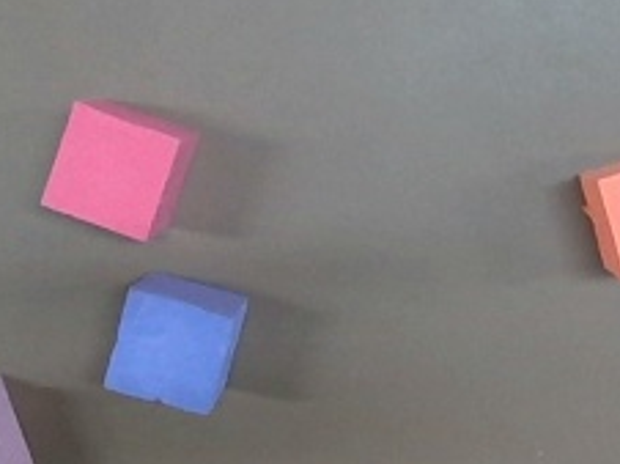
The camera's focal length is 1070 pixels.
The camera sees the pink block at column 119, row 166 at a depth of 56.5 cm.
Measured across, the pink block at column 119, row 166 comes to 6.7 cm.
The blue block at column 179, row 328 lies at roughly 57.9 cm from the camera.
